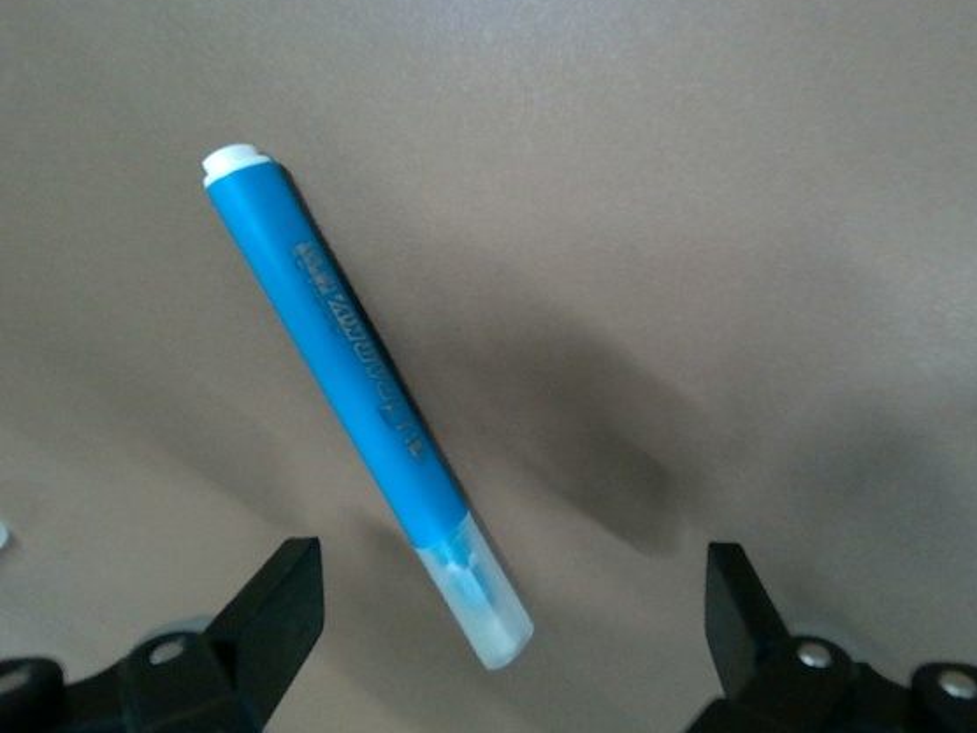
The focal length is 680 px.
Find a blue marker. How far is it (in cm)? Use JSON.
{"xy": [252, 192], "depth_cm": 13.8}
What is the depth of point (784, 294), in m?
0.146
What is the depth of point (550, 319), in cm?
15.0
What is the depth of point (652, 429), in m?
0.154
